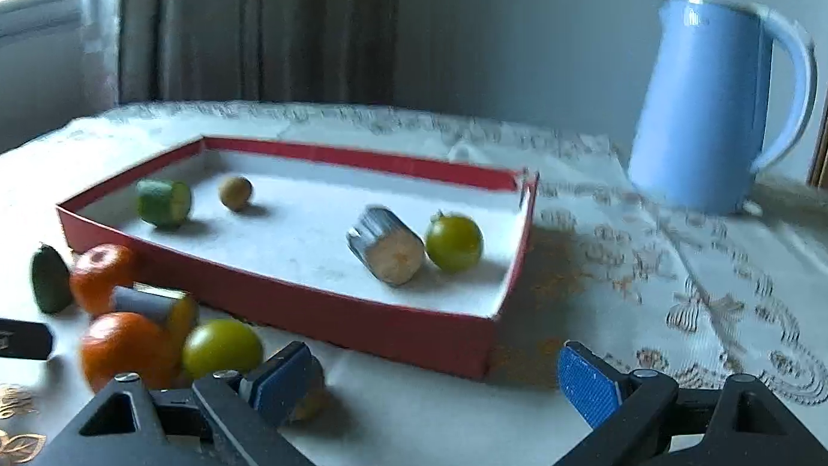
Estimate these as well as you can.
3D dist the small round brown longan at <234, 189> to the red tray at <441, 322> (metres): 0.216
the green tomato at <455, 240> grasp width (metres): 0.034
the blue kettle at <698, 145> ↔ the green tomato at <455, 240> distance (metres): 0.311
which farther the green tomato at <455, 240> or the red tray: green tomato
